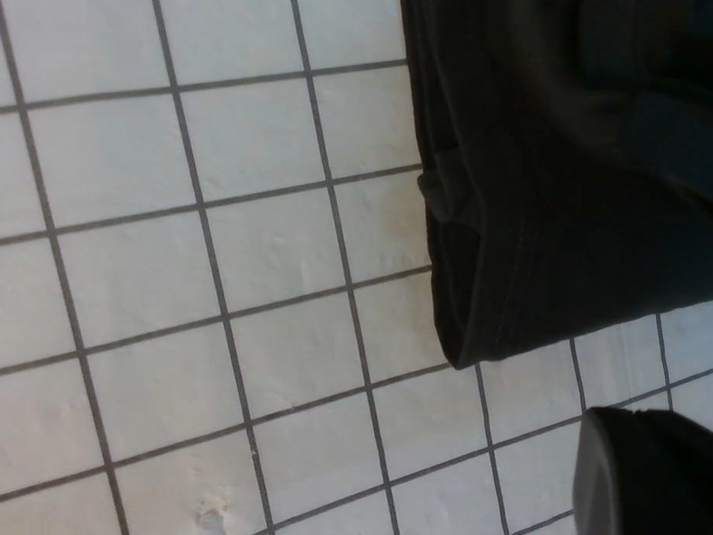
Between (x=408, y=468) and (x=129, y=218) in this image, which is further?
(x=408, y=468)

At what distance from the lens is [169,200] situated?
0.24 m

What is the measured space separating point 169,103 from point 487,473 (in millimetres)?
189

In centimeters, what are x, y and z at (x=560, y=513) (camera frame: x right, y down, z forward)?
(8.9, 10.8, 30.1)

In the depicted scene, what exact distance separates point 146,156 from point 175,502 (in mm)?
118

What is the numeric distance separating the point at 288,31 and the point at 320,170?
1.96 inches

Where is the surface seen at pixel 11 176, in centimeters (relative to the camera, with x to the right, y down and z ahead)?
(-10.7, -2.8, 22.1)

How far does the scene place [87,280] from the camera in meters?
0.23

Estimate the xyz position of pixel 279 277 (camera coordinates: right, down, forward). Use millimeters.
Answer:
(-28, 4, 252)

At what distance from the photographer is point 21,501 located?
0.23 metres

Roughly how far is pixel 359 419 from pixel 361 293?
0.159 ft

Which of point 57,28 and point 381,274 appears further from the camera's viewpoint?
point 381,274

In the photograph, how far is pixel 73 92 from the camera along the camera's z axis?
0.739 ft

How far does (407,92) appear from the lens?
26.5cm

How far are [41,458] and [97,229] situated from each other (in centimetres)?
7.6

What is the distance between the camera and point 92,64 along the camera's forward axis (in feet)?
0.74

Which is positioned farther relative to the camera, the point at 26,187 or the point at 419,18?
the point at 419,18

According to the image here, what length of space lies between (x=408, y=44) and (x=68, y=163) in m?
0.13

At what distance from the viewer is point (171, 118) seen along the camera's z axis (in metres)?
0.24

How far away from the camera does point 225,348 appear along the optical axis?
24.6 centimetres

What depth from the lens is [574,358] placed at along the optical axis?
0.30 metres
